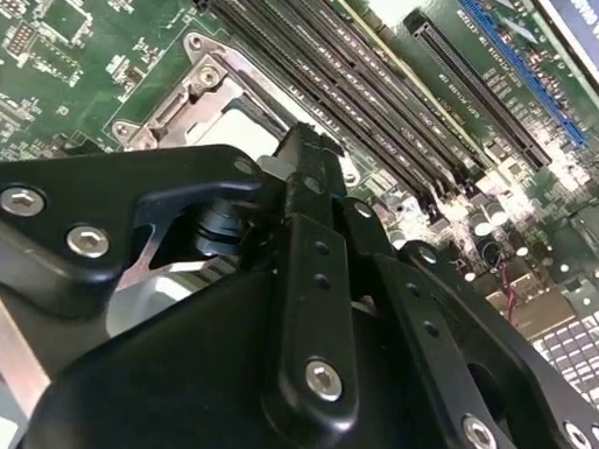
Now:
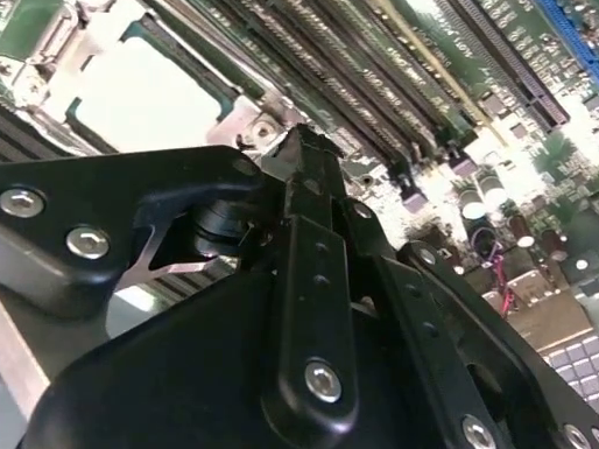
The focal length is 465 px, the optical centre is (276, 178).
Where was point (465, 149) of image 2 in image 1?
[476, 184]
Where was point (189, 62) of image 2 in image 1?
[269, 125]
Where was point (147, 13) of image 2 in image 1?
[244, 92]
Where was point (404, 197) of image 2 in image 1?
[432, 222]
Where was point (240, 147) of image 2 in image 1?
hidden
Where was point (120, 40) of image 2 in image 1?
[221, 111]
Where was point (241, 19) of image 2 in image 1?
[314, 95]
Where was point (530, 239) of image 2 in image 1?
[525, 249]
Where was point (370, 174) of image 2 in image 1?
[402, 203]
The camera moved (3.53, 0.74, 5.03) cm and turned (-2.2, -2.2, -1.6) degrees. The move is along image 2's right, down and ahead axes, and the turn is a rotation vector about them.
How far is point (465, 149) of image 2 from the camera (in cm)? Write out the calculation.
In image 1: (476, 184)
Lens distortion: small
Without the rotation = (476, 184) rotated by (2.2, 2.2, 1.6) degrees = (498, 172)
Disparity in x = 498 - 465 = 33 px
Pixels from centre = 498 - 276 = 222 px
Depth = (focal length * move right - pixels from centre * move ahead) / disparity = (465 * 3.53 - 222 * 5.03) / 33 = (1641.45 - 1116.66) / 33 = 524.79 / 33 = 15.9 cm
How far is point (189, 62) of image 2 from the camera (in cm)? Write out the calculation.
In image 1: (269, 125)
Lens distortion: small
Without the rotation = (269, 125) rotated by (2.2, 2.2, 1.6) degrees = (289, 107)
Disparity in x = 289 - 189 = 100 px
Pixels from centre = 289 - 276 = 13 px
Depth = (focal length * move right - pixels from centre * move ahead) / disparity = (465 * 3.53 - 13 * 5.03) / 100 = (1641.45 - 65.39) / 100 = 1576.06 / 100 = 15.8 cm
